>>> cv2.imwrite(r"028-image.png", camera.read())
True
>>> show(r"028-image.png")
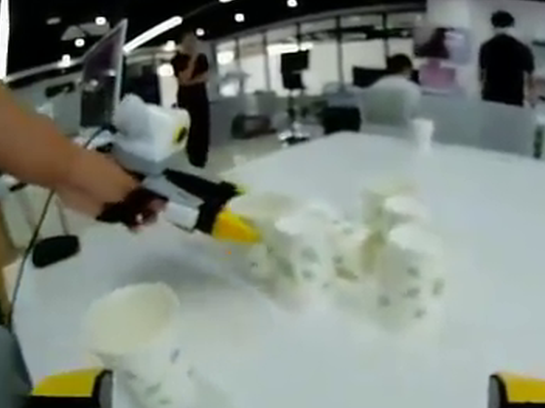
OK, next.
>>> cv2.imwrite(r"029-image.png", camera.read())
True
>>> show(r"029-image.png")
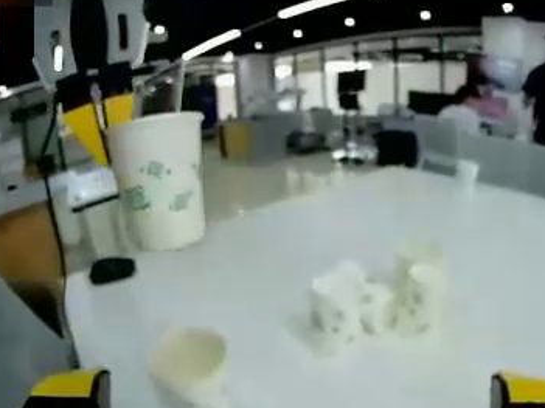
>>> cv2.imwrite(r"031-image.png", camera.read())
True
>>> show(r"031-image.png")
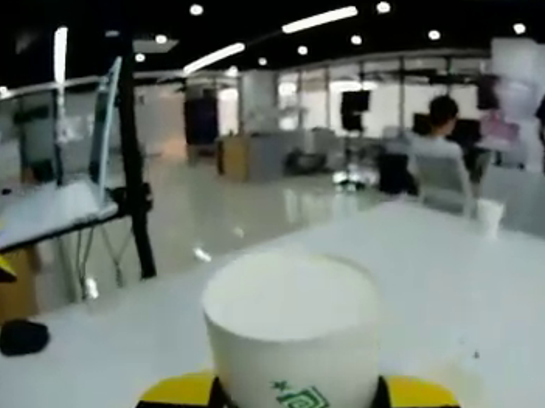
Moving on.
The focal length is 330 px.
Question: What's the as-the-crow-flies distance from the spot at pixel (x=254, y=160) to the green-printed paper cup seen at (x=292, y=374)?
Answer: ~5954 millimeters

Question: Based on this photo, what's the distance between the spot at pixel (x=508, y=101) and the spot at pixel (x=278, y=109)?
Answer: ~4681 millimeters

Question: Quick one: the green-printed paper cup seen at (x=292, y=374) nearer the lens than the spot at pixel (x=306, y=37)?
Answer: Yes

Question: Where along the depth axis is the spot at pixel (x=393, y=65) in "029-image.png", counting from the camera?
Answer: ~5927 millimeters

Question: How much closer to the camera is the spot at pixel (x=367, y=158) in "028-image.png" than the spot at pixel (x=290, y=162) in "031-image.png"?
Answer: 5675 millimeters

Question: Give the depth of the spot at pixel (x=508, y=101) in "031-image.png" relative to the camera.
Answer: ~2420 millimeters

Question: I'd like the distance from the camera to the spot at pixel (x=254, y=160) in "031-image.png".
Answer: ~5960 millimeters

